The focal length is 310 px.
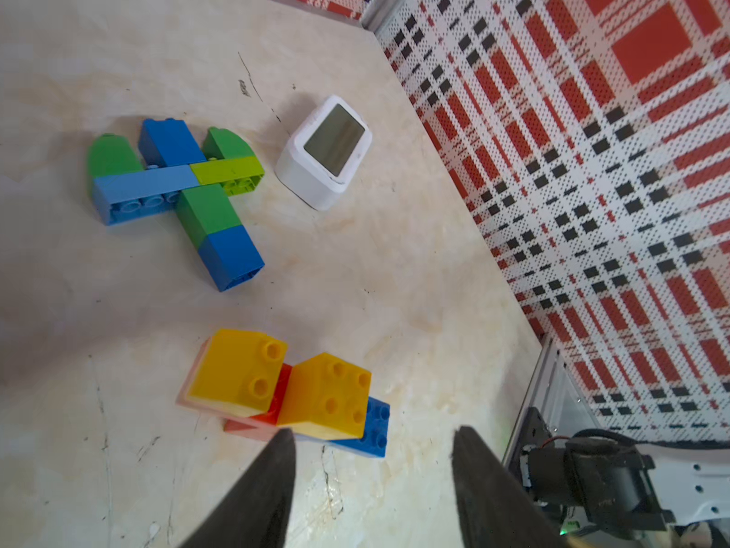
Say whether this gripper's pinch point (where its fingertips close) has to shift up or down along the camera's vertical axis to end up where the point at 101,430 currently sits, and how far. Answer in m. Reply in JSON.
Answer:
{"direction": "down", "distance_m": 0.041}

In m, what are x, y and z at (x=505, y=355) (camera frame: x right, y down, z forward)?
(0.240, 0.131, 0.521)

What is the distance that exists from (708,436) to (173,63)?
96.4cm

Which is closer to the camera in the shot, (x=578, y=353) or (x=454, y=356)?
(x=454, y=356)

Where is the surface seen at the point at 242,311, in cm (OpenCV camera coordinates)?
(-10.7, 3.1, 27.5)

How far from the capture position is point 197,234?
0.839 ft

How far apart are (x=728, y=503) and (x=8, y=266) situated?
0.618 meters

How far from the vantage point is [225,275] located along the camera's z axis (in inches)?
9.87

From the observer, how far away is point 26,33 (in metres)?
0.246

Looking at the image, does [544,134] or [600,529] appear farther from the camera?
[544,134]

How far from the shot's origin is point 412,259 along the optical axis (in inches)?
17.73

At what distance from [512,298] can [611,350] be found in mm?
213

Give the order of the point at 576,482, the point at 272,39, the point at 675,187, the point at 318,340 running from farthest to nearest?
the point at 675,187 > the point at 272,39 > the point at 576,482 > the point at 318,340

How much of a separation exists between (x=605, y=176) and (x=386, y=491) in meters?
0.563

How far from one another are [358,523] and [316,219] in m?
0.285

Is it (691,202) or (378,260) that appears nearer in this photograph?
(378,260)

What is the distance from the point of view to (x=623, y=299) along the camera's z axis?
0.552 meters

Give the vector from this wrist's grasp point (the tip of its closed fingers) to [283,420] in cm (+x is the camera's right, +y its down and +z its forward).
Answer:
(-4.5, 2.2, 6.6)

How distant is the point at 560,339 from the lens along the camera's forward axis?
2.113 ft

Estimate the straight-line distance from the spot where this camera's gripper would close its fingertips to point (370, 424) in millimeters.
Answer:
116

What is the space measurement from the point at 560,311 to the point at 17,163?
77.4 cm

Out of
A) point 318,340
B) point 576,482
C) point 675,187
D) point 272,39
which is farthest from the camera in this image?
point 675,187

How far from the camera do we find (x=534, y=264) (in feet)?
2.056

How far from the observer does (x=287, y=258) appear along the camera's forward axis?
0.321m

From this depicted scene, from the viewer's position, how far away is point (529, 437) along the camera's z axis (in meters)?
0.461

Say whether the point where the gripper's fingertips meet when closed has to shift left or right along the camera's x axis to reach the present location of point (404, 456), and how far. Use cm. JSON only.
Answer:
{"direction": "right", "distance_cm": 3.9}

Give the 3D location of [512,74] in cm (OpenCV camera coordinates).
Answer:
(26.5, -33.7, 54.4)
